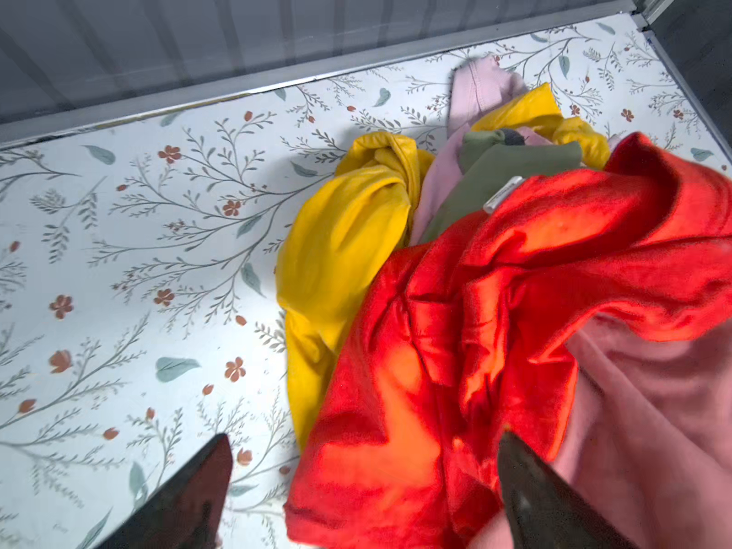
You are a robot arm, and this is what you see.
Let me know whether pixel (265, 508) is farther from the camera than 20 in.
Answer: No
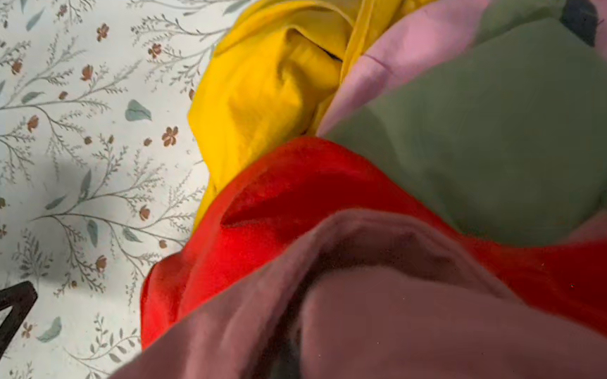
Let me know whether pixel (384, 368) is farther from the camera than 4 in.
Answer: No
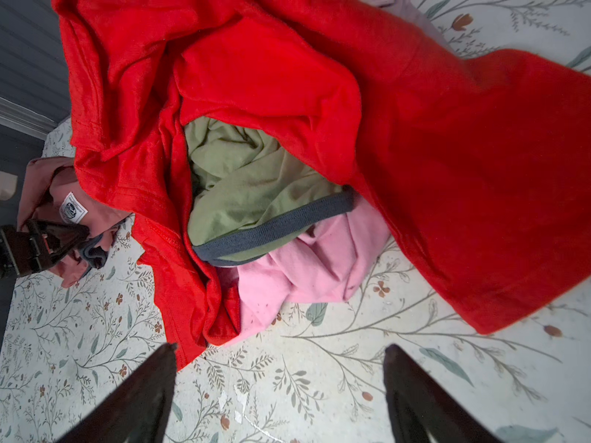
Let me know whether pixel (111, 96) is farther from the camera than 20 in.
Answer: No
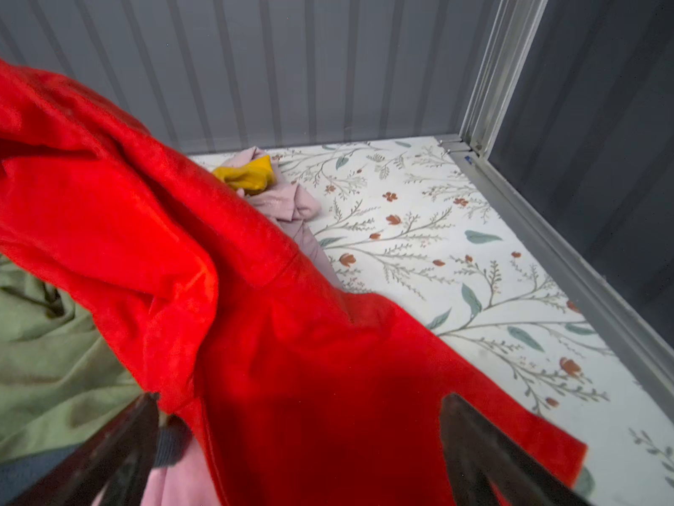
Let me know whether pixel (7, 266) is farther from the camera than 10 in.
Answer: No
